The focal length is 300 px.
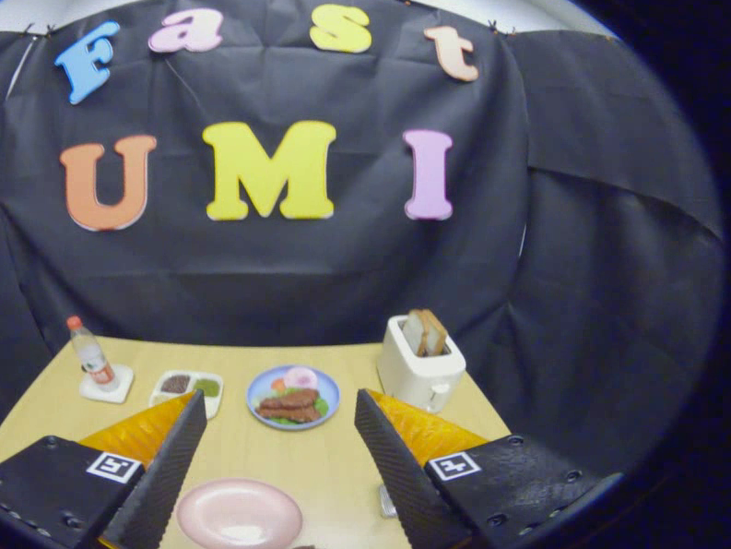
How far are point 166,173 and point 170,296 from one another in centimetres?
42.1

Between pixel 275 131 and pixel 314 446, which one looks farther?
pixel 275 131

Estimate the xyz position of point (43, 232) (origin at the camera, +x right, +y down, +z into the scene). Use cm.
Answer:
(-99.0, -15.8, 50.2)

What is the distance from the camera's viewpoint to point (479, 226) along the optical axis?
985 millimetres

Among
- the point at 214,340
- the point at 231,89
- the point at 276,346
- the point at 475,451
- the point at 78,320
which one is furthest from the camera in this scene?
the point at 276,346

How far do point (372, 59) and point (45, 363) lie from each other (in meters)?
1.714

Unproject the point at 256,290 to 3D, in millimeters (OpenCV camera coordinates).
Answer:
(-315, 54, 826)

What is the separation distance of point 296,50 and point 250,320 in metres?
0.964

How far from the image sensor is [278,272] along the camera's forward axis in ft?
2.719

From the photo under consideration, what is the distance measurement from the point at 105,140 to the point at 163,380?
79.2 centimetres

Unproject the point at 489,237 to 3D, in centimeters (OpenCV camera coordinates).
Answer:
(46.0, -14.7, 101.3)

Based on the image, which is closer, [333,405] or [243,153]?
[333,405]

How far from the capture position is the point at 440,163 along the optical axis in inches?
34.14

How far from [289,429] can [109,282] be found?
73.1cm

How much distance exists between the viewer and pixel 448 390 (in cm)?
56.0

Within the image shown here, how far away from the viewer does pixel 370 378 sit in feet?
2.320

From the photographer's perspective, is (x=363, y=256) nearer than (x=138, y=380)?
No

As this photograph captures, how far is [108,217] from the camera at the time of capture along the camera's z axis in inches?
23.54

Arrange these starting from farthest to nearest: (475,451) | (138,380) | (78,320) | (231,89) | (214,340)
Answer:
(214,340), (231,89), (138,380), (78,320), (475,451)

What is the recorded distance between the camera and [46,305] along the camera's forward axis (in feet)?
1.852

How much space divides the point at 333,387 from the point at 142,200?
29.88 inches

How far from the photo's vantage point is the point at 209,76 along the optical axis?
0.555m

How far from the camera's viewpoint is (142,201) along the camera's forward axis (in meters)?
0.626
